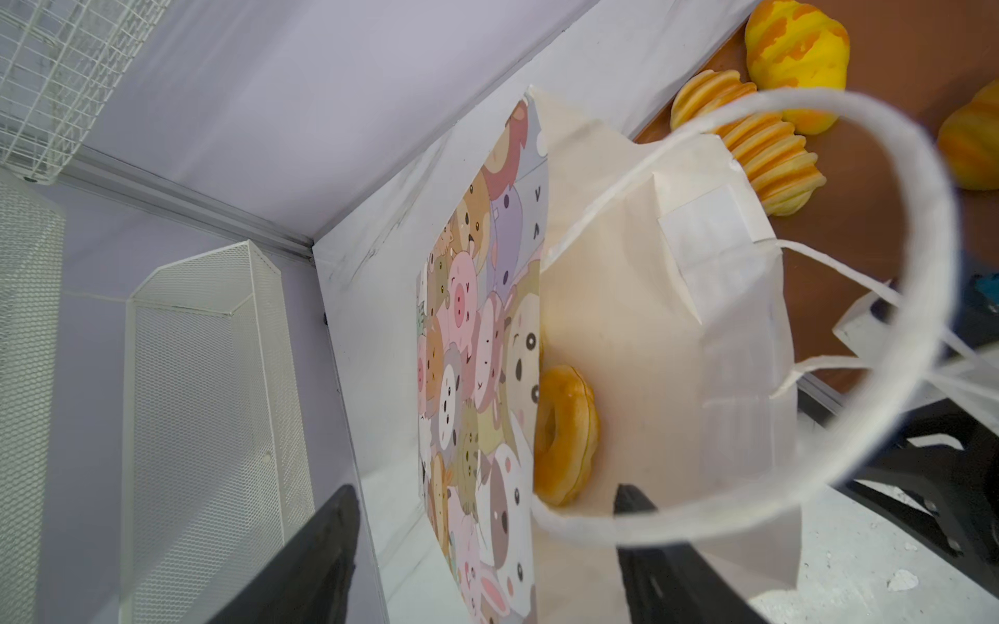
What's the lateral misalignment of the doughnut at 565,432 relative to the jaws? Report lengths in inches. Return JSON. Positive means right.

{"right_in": 2.3}

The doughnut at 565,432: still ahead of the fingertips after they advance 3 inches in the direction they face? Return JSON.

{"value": true}

